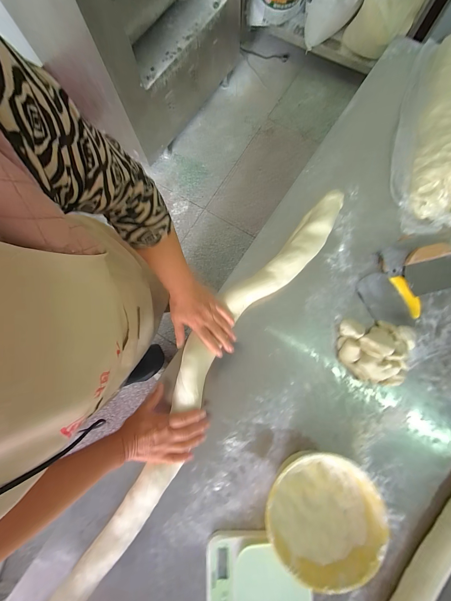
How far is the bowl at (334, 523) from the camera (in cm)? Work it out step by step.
Edge pixels: (326, 453), (326, 594)
True size ≈ 27.3 cm
Size in the image = 594 − 453 = 141 px
Focal length ≈ 240 px
Depth = focal length × true size ÷ size in the image = 240 × 27.3 ÷ 141 = 46.5 cm
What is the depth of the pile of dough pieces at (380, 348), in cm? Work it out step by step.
Edge pixels: (335, 346), (415, 346)
True size ≈ 17.8 cm
Size in the image = 415 − 335 = 80 px
Depth = focal length × true size ÷ size in the image = 240 × 17.8 ÷ 80 = 53.4 cm
